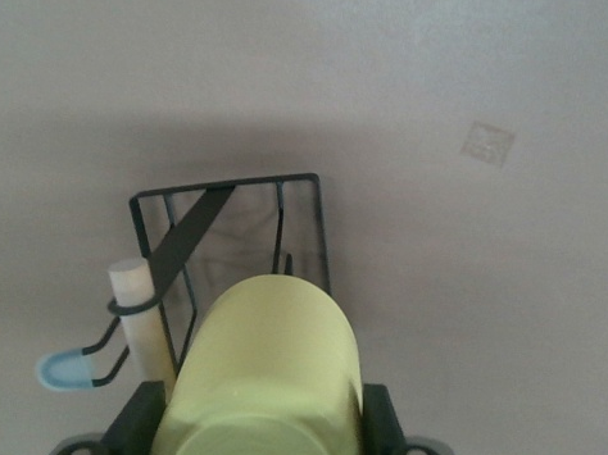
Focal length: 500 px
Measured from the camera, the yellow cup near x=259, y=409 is 12.4 cm away.
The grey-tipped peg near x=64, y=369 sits 21.5 cm from the camera.
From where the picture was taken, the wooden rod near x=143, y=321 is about 17.8 cm away.
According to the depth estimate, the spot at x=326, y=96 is 32.1 cm from the camera.
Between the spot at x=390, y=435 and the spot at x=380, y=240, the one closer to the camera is the spot at x=390, y=435.
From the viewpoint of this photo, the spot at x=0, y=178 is 35.1 cm away.
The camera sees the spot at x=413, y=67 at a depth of 31.2 cm.
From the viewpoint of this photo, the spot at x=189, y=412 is 12.8 cm away.
